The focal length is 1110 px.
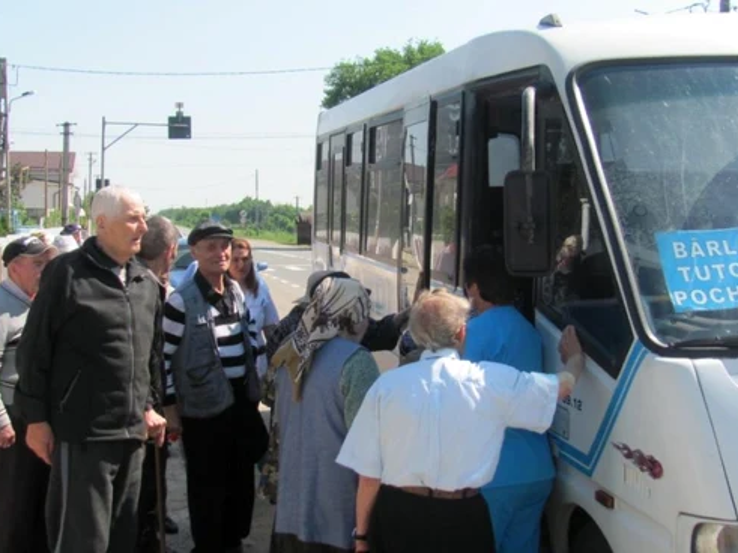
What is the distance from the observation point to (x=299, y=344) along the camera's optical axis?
4.40 meters

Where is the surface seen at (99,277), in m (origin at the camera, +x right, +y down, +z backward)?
(-1.07, 0.00, -4.46)

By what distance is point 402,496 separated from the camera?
3.82 meters

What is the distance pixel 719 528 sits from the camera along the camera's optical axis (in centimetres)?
323

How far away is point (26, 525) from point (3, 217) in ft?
141

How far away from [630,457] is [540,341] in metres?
0.85

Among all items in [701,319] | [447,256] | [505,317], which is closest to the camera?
[701,319]

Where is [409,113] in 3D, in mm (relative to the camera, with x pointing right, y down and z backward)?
(245, -983, -6687)

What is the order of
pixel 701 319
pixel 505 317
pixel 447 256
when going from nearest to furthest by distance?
pixel 701 319
pixel 505 317
pixel 447 256

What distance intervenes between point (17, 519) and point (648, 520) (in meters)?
3.23

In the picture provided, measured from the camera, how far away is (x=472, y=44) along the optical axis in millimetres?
5450

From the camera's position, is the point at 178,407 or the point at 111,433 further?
the point at 178,407

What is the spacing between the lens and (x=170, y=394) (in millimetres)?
5652

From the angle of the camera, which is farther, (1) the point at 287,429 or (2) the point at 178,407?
(2) the point at 178,407

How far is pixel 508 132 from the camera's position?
509 cm

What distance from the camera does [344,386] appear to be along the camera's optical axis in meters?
4.30

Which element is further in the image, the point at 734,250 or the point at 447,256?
the point at 447,256

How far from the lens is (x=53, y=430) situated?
4455mm

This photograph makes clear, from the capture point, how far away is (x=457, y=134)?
17.8 ft

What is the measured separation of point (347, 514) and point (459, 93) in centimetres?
222

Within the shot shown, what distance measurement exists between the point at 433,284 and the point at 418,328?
1.97m

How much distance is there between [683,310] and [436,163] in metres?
2.40

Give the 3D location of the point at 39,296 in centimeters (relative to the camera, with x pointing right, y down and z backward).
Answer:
(-130, 8, -443)
